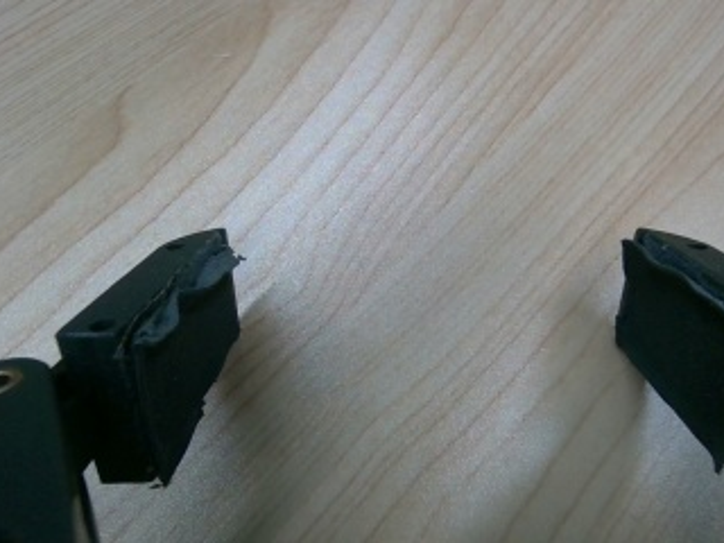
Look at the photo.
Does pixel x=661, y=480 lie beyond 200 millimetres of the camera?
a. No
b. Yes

a

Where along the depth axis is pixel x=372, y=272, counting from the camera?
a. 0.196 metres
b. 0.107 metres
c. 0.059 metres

b

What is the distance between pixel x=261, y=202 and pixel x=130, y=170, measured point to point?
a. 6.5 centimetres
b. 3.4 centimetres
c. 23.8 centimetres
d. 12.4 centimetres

b

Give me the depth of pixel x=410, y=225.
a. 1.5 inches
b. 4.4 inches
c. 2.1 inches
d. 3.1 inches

b

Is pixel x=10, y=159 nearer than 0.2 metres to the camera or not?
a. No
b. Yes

b

